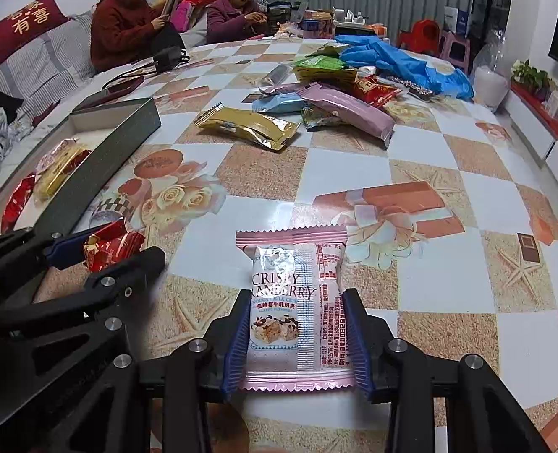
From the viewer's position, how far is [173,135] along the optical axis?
23.6cm

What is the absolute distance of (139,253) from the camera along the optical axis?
0.411 feet

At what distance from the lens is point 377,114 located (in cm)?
20.0

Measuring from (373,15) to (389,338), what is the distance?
329.0 cm

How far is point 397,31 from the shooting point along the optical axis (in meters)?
2.10

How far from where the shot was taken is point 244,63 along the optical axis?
1.219 feet

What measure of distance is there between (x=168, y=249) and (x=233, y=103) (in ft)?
0.63

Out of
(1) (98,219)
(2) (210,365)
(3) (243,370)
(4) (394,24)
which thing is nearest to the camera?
(2) (210,365)

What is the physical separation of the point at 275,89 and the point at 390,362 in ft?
0.84

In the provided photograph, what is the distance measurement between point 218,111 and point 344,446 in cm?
26.8

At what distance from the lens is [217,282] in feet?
0.45

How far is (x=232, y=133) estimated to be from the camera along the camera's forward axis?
0.22 m

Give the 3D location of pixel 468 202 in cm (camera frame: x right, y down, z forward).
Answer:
(14.1, -1.9, 15.5)

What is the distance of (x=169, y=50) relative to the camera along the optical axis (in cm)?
39.9

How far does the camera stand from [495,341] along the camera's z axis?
3.71 inches

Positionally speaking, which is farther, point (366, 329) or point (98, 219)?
point (98, 219)

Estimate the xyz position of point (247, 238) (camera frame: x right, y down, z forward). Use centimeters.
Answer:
(-1.6, 0.6, 12.8)

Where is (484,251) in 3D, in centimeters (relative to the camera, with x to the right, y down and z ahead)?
(13.4, 1.6, 13.0)

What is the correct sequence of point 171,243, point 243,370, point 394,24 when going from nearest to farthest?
point 243,370 < point 171,243 < point 394,24

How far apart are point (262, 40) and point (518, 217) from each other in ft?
1.85

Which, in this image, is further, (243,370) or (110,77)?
(110,77)

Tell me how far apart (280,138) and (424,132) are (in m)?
0.14

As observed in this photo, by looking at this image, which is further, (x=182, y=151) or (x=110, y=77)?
(x=110, y=77)
